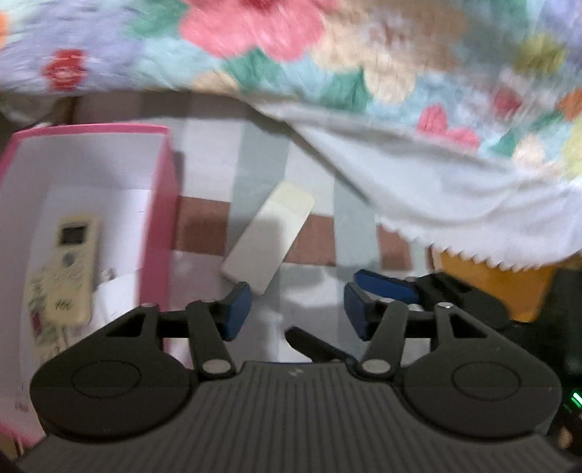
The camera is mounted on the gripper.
Is pixel (191, 419) located more distant from the camera compared to pixel (241, 204)?
no
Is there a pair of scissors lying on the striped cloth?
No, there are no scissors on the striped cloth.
Give me the depth of the cream remote at (63, 269). Measure in inches.
roughly 7.9 inches
Does the pink box at (160, 225) fall at a range of less than 20 inches from the camera?
yes
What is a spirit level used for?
A spirit level is used to check whether a surface is perfectly horizontal or vertical.
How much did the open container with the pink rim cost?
Can't tell from the photo.
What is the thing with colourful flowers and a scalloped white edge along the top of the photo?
It looks like a piece of floral fabric with a white scalloped trim.
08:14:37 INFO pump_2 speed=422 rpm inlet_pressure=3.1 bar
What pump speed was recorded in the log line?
The recorded pump speed was 422 rpm.
